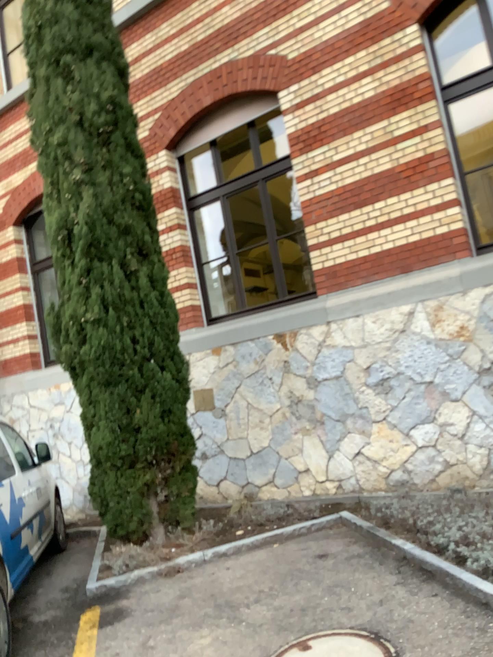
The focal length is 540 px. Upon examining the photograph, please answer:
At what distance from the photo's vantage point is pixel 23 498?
15.1ft

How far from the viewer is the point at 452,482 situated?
14.6ft

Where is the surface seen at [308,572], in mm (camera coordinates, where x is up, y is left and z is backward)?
(-1842, -461, -3959)

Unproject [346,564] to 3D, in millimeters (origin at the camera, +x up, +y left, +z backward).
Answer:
(-1776, -740, -3938)

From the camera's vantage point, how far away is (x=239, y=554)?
465 centimetres

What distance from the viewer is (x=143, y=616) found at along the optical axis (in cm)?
380

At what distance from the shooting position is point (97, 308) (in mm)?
4977

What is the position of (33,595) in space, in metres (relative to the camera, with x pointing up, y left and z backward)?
(-2.25, 1.74, -4.44)

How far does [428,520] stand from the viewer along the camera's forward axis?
148 inches

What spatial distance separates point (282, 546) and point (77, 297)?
287 cm

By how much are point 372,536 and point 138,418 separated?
7.36 feet

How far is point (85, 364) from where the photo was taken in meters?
4.94

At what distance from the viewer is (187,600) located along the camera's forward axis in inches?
153

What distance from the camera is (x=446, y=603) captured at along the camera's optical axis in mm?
3049
